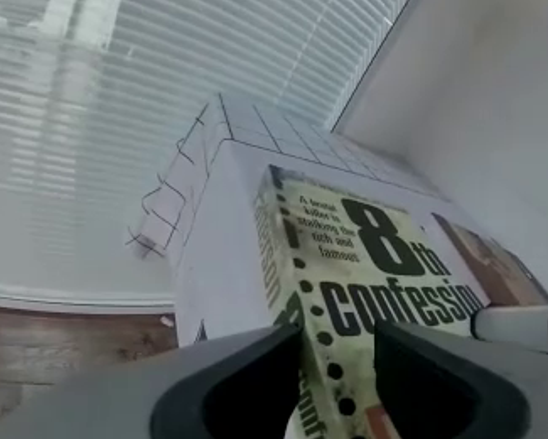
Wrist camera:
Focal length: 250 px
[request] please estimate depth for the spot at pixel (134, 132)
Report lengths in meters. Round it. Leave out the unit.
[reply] 0.47
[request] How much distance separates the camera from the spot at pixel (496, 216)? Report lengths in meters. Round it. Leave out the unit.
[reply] 0.47
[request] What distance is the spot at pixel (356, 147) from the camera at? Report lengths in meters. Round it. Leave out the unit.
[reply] 0.56
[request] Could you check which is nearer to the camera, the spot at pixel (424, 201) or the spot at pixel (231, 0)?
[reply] spot at pixel (231, 0)
